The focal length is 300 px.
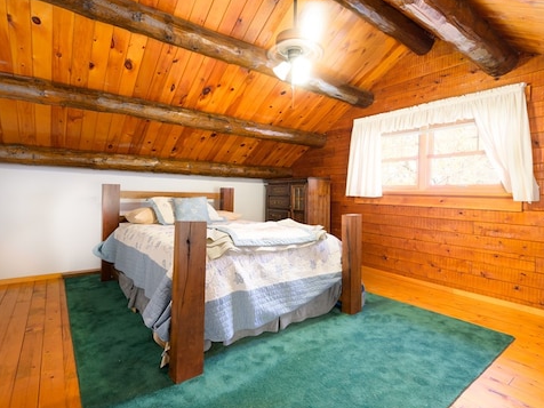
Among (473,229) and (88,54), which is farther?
(473,229)

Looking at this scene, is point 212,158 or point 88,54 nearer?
point 88,54

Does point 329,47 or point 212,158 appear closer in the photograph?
point 329,47

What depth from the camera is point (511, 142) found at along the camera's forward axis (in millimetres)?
2687

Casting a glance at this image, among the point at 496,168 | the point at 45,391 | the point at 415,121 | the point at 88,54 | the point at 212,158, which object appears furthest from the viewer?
the point at 212,158

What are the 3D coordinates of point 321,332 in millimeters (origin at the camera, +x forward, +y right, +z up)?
(2226, 362, -925)

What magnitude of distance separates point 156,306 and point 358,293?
1618 mm

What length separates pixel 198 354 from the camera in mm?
1690

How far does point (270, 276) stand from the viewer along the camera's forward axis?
6.96ft

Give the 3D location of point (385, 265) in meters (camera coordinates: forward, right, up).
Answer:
(3.82, 1.43, -0.77)

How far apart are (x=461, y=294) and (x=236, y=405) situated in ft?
8.93

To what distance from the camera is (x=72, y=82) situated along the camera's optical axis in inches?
103

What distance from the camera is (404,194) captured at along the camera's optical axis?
359 cm

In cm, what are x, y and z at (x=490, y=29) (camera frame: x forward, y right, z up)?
(237, 177, 142)

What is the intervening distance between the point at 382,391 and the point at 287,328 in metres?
0.82

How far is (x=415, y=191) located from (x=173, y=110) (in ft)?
9.38

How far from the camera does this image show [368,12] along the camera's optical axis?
247cm

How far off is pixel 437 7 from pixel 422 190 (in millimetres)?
2012

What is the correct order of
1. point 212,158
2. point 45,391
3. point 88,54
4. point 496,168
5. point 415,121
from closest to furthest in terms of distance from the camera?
point 45,391
point 88,54
point 496,168
point 415,121
point 212,158

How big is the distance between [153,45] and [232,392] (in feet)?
8.46

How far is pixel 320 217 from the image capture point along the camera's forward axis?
4180 millimetres

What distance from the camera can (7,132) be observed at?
2.90 m

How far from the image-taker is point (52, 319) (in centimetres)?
236
